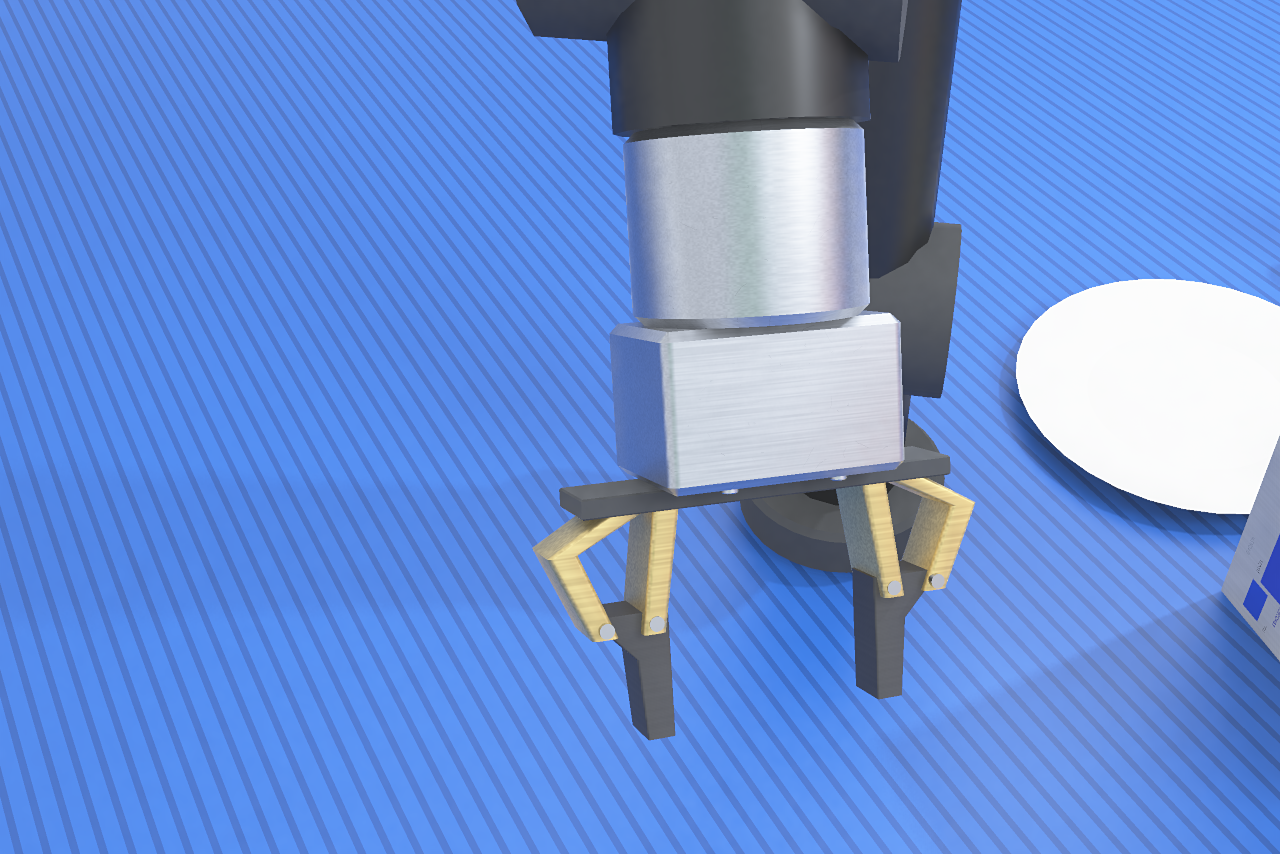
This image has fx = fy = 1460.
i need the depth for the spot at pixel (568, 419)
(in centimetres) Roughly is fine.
approx. 100 centimeters

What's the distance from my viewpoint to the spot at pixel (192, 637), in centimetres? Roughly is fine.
approx. 87 centimeters

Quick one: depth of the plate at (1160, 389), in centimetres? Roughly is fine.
approx. 99 centimeters

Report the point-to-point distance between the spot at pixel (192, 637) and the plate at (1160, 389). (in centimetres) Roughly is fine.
approx. 65 centimeters

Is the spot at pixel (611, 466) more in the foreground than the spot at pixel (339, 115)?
yes

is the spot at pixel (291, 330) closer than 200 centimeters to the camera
yes

